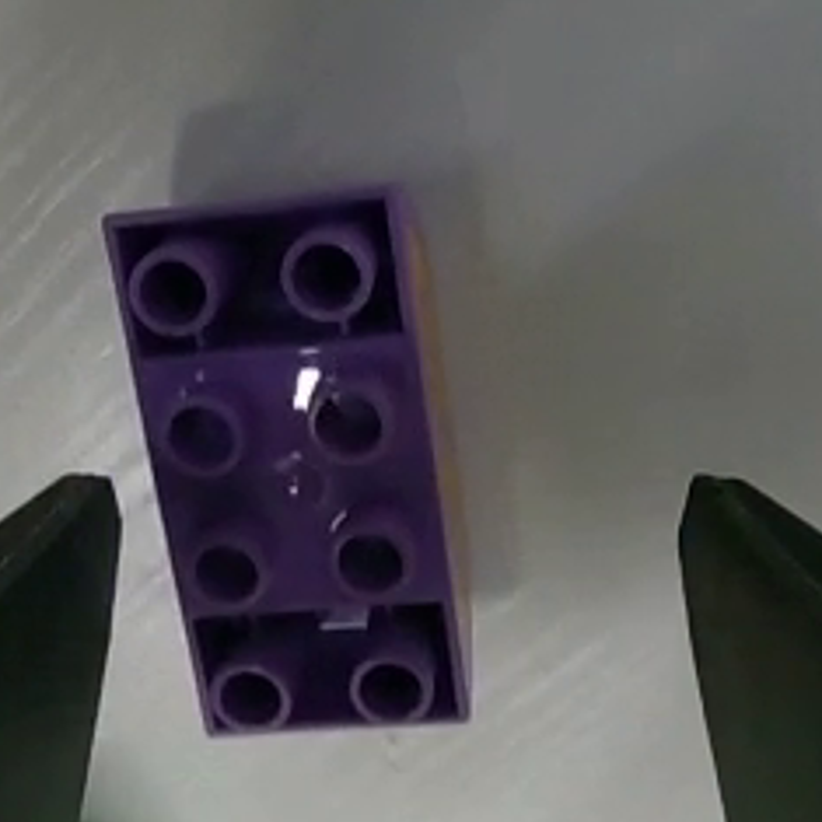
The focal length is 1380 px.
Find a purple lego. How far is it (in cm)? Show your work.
Position in the image: (274, 316)
Edge pixels: (159, 483), (440, 448)
Apparent size = √((440 - 159)² + (483 - 448)²) = 283 px
True size ≈ 3.1 cm
Distance from the camera = focal length · true size / apparent size = 1380 · 3.1 / 283 = 15.1 cm
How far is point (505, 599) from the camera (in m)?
0.17
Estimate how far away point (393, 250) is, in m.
0.14
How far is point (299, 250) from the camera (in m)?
0.14
